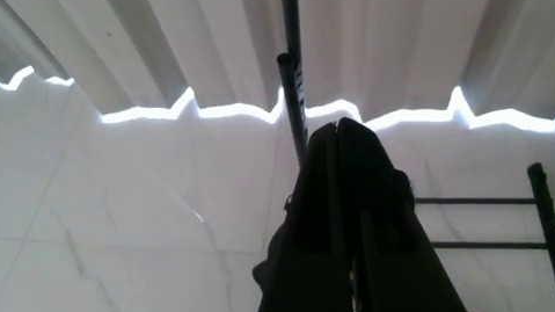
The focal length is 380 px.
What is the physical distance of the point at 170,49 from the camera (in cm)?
113.5

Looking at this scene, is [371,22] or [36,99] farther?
[36,99]

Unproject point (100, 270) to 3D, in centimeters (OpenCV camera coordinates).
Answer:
(-52.8, 34.4, 117.0)

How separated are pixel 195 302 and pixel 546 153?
1186mm

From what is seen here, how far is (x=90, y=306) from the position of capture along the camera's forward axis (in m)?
1.123

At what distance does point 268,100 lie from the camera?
1.283 meters

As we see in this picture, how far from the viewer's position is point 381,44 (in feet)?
3.399

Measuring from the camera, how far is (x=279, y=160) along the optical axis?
1268mm

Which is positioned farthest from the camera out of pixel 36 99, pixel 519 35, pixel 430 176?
pixel 36 99

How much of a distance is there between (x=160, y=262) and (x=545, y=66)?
1.287m

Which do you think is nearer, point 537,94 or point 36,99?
point 537,94

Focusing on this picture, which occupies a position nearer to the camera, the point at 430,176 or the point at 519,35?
the point at 519,35

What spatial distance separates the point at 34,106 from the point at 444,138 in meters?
1.515

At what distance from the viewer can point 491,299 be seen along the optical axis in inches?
39.34

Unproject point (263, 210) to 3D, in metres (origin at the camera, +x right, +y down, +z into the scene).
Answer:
(-0.040, 0.171, 1.196)

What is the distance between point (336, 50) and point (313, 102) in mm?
230

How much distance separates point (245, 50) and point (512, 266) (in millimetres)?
995

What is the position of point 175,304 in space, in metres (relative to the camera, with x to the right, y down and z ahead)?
(-0.287, 0.423, 1.102)

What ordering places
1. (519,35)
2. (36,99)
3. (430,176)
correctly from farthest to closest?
(36,99) → (430,176) → (519,35)

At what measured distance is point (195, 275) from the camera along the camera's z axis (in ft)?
3.715

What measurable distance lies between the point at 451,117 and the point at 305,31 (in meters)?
0.599

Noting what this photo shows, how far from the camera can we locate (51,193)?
4.311ft

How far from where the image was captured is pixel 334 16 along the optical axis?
100.5cm
